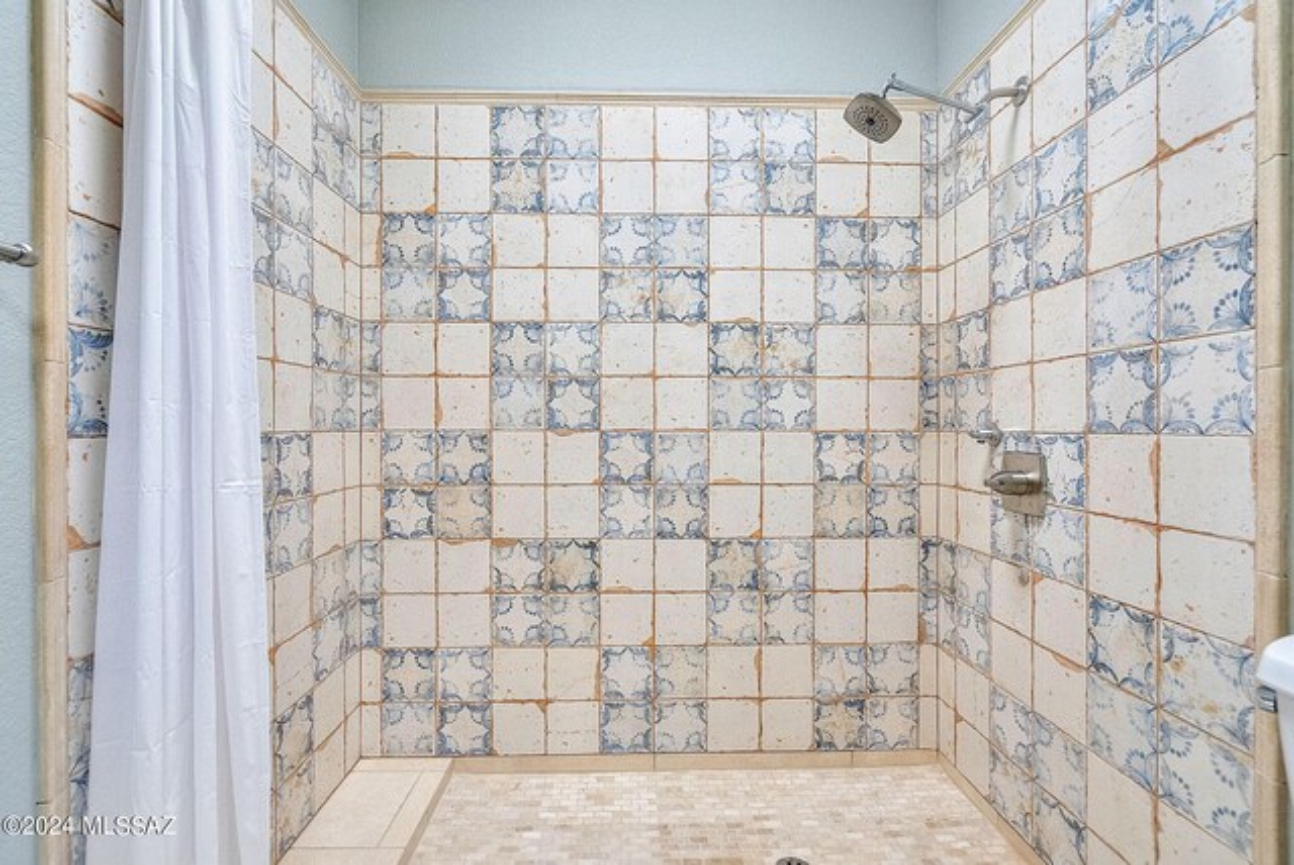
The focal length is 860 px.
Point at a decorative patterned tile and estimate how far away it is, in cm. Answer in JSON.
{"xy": [1208, 684], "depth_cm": 135.5}
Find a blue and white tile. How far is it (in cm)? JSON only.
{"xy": [1208, 783], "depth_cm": 135.8}
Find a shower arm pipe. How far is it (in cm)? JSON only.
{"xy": [959, 104], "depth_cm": 197.4}
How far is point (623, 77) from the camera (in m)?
2.223
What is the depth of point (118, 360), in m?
1.278
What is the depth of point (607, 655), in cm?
223.5
